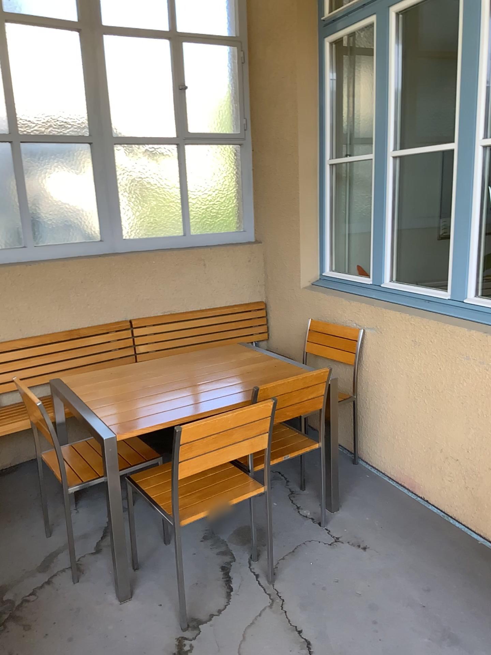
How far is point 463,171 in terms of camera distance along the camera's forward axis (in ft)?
8.59

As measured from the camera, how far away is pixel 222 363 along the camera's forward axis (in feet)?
9.80

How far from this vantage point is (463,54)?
253 centimetres

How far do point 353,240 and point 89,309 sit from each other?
196cm

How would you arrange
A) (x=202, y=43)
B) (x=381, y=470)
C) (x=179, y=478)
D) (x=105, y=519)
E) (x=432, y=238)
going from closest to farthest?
(x=179, y=478), (x=105, y=519), (x=381, y=470), (x=202, y=43), (x=432, y=238)

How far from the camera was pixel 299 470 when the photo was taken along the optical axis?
10.8 ft

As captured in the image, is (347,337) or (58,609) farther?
(347,337)

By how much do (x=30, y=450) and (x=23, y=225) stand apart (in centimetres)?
144

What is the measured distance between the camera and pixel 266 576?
7.79 ft

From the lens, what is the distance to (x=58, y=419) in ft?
7.58

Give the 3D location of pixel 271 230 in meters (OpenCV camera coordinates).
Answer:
(0.20, -0.67, 4.06)

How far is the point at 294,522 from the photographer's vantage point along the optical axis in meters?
2.78

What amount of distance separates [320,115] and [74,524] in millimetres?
2862

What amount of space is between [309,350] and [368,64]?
6.58 ft

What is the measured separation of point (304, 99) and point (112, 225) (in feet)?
5.07

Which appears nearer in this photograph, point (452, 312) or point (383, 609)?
point (383, 609)

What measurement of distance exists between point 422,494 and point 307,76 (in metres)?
2.61

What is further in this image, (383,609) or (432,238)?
(432,238)

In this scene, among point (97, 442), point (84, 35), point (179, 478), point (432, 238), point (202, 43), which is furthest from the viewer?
point (432, 238)

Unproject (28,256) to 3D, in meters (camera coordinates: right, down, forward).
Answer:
(-1.38, -0.41, 3.49)

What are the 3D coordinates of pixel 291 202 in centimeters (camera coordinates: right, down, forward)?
(33, -83, 381)

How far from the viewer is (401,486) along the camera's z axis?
120 inches

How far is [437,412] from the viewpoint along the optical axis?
108 inches
